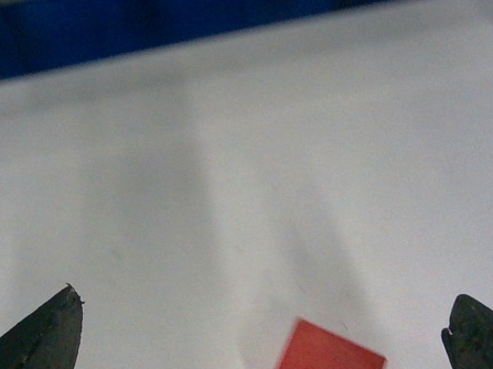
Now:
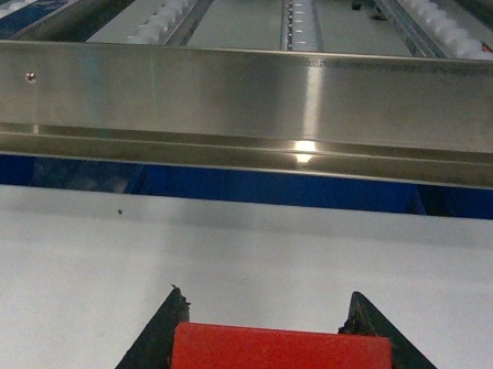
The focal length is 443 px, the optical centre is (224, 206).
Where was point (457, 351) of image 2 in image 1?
[443, 204]
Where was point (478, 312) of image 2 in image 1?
[453, 149]
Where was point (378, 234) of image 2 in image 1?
[310, 90]
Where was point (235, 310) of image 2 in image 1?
[148, 236]
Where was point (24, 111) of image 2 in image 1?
out of view
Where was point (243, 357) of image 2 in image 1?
moved
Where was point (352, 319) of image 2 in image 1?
on the gripper
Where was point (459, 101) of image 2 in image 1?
out of view
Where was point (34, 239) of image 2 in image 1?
out of view
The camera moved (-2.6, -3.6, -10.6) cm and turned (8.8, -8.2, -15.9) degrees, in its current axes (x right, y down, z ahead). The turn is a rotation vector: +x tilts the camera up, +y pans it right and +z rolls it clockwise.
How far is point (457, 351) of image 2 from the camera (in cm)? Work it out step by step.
In image 1: (443, 204)
Lens distortion: small
Corrected for the turn = (443, 204) rotated by (-8.8, 8.2, 15.9) degrees = (515, 351)
Disparity in x = 515 − 457 = 58 px
Pixels from centre = 515 − 224 = 291 px
Depth = (focal length × move right − pixels from centre × move ahead) ÷ disparity = (443 × (-2.6) − 291 × (-10.6)) ÷ 58 = (-1151.8 − (-3084.6)) ÷ 58 = 1932.8 ÷ 58 = 33.3 cm
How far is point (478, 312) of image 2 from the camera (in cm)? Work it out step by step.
In image 1: (453, 149)
Lens distortion: small
Corrected for the turn = (453, 149) rotated by (-8.8, 8.2, 15.9) degrees = (539, 295)
Disparity in x = 539 − 478 = 61 px
Pixels from centre = 539 − 224 = 315 px
Depth = (focal length × move right − pixels from centre × move ahead) ÷ disparity = (443 × (-2.6) − 315 × (-10.6)) ÷ 61 = (-1151.8 − (-3339)) ÷ 61 = 2187.2 ÷ 61 = 35.9 cm
